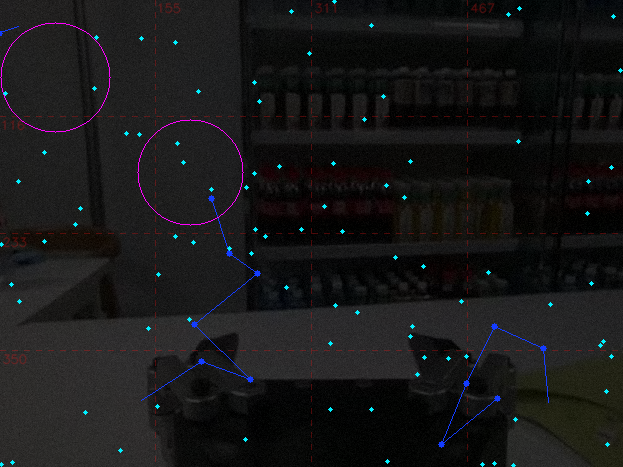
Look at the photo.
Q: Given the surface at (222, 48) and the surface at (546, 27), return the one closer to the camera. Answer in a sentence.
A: That's the surface at (546, 27).
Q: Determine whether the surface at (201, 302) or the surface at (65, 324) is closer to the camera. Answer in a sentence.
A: The surface at (65, 324) is closest.
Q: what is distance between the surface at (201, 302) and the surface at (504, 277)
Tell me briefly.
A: Roughly 1.26 metres in a straight line.
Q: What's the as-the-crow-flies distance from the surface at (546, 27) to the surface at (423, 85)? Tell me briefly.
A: Roughly 0.40 metres.
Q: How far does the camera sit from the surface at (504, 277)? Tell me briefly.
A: Depth: 1.54 metres.
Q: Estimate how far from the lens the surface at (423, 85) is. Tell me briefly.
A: Estimated at 1.35 metres.
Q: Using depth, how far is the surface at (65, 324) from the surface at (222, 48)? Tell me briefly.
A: ~1.47 metres
